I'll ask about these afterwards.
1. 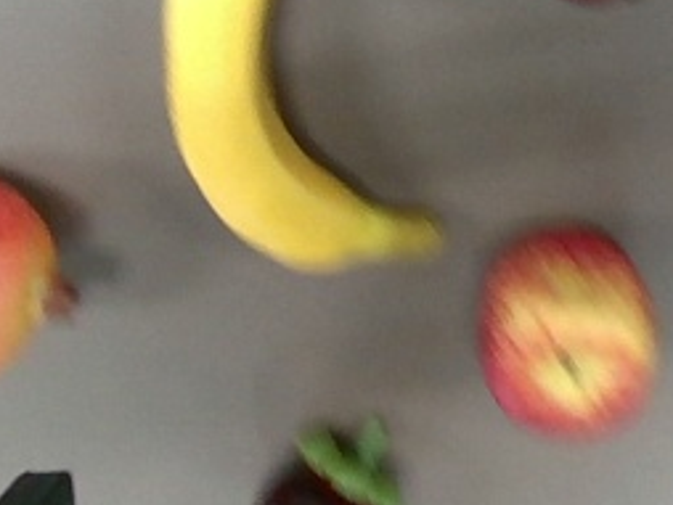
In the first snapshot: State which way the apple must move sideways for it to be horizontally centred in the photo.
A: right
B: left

B

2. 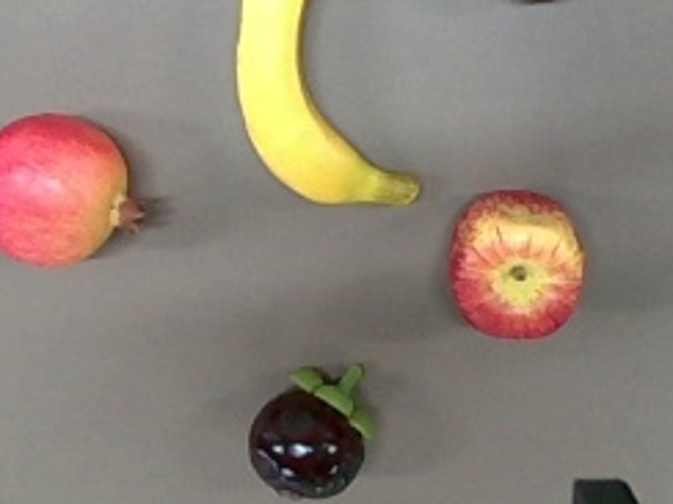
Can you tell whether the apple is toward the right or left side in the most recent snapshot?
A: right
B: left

A

